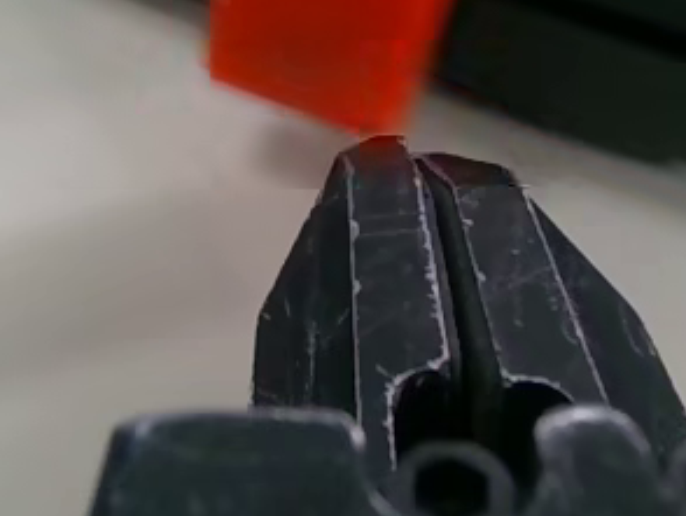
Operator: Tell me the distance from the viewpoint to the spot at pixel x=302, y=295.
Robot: Roughly 7.6 centimetres.
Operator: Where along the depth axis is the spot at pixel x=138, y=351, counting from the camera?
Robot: Depth: 12.0 centimetres.
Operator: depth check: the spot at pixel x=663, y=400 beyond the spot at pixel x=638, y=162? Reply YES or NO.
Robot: NO
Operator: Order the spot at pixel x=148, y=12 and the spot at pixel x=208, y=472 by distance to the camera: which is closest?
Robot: I'd say the spot at pixel x=208, y=472.
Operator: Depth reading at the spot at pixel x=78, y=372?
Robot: Its depth is about 11.8 centimetres.
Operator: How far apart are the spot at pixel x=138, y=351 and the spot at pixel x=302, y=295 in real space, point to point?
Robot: roughly 5.1 centimetres
